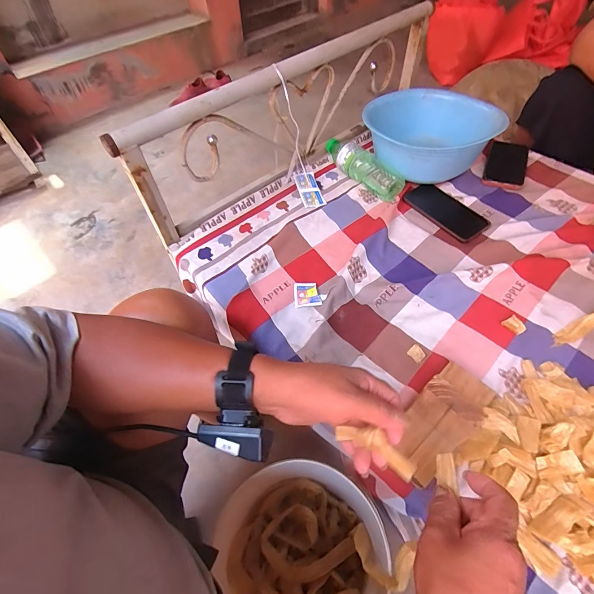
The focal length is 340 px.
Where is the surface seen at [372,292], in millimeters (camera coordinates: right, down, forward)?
(128, -7, 578)

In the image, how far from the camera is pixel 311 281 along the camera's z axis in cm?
59.4

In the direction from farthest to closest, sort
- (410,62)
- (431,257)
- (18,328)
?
(410,62) → (431,257) → (18,328)

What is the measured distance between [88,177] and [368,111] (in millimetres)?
1068

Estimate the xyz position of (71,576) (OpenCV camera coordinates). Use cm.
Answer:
(-15.5, 19.2, 23.3)

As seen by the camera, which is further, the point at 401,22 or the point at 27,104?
the point at 27,104

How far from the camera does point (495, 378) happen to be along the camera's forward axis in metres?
0.480

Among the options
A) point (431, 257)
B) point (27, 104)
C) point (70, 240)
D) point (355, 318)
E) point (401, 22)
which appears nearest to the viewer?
point (355, 318)

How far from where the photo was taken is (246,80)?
0.575 m

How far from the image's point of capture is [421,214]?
26.99 inches

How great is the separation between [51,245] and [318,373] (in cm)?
114.8

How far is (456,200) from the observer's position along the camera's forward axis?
696 millimetres

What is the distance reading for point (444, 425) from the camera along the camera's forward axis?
39.1 cm

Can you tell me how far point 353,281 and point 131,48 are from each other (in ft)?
5.242

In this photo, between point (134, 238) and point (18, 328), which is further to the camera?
point (134, 238)

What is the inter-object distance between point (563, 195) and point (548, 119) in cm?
25.4

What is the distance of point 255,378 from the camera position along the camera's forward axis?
31.9 cm

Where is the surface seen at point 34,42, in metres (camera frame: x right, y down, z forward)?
(-0.926, -0.896, 1.195)

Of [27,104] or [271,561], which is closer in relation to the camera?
[271,561]

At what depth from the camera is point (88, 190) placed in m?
1.224

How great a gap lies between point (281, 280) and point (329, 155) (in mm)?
378

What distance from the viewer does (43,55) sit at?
4.067 feet
